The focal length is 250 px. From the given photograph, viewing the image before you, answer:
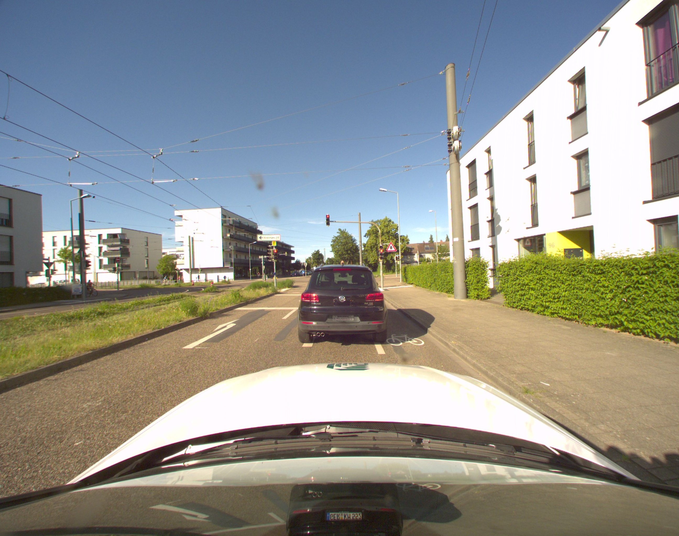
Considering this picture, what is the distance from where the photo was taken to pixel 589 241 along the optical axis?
407 inches

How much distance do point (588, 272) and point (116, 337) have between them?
10.4 meters

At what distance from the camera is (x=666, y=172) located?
275 inches

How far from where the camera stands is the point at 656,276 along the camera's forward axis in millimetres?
4226

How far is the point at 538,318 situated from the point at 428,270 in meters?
9.24

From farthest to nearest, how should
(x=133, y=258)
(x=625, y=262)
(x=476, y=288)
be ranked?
(x=133, y=258)
(x=476, y=288)
(x=625, y=262)

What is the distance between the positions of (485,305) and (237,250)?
60.0 meters

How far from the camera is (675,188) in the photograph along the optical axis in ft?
22.3

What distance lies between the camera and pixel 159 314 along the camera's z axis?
8.60 m

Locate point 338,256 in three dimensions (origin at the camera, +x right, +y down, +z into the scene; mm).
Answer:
(-1500, -2784, 70404)

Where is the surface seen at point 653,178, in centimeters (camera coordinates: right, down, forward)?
(882, -249, 724)

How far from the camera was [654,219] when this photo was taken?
23.8ft

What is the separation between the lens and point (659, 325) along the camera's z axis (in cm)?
434

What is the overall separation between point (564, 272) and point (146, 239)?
273 ft

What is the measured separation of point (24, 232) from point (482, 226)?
3531 centimetres

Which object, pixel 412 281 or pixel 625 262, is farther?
pixel 412 281

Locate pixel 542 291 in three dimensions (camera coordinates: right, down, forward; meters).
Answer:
(5.26, 0.64, 6.74)

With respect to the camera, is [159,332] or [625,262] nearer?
[625,262]

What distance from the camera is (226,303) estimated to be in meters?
10.7

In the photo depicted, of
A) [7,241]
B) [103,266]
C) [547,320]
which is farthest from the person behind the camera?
[103,266]

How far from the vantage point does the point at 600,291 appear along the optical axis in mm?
5284

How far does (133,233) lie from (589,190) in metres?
81.1

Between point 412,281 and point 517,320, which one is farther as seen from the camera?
point 412,281
